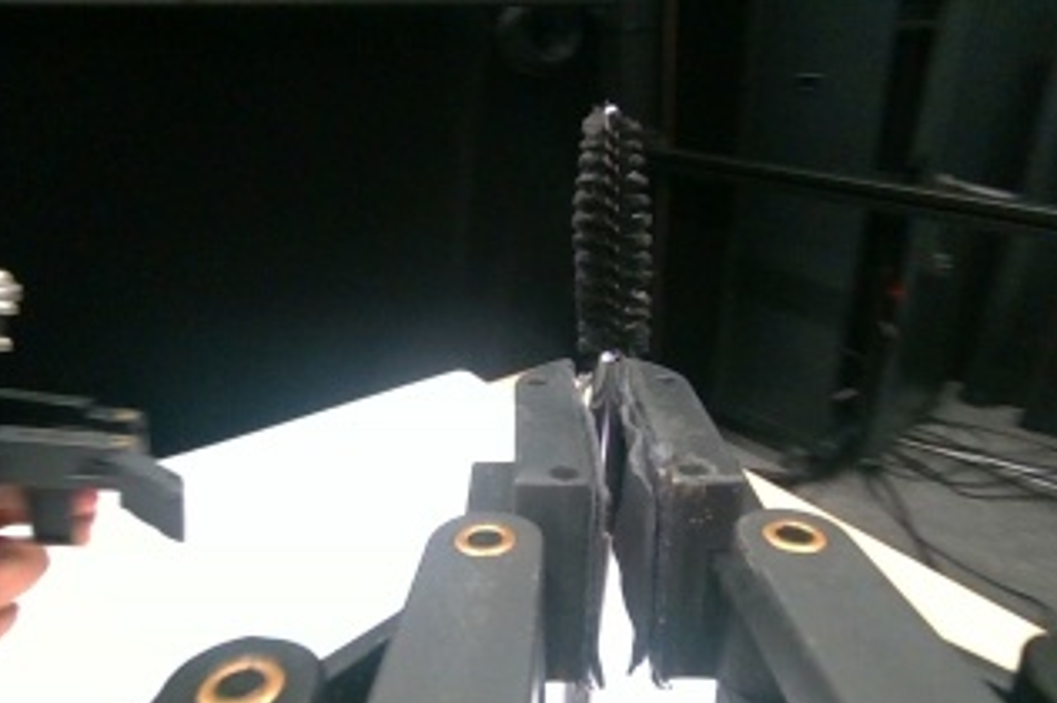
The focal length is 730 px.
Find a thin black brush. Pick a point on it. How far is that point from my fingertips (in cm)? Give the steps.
Where the fingertips would meet: at (588, 416), depth ~ 11.2 cm
Thin black brush: at (613, 239), depth ~ 11.3 cm
Ahead = object depth - fingertip depth = 11.3 - 11.2 = 0.1 cm
Right of the fingertips ~ 0.4 cm
Down from the fingertips ~ -2.7 cm
Total distance = sqrt(ahead**2 + right**2 + down**2) = sqrt(0.1**2 + 0.4**2 + (-2.7)**2) = 2.7 cm
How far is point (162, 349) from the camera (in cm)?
114.3
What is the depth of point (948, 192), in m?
1.027
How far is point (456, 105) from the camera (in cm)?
129.1
